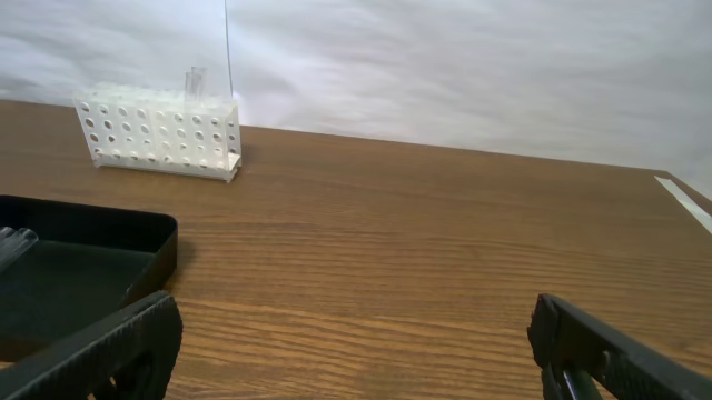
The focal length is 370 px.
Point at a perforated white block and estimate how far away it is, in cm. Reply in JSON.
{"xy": [151, 131], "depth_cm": 44.5}
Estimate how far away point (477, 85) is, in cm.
58.9
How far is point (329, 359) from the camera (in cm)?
27.6
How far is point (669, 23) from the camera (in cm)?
53.3
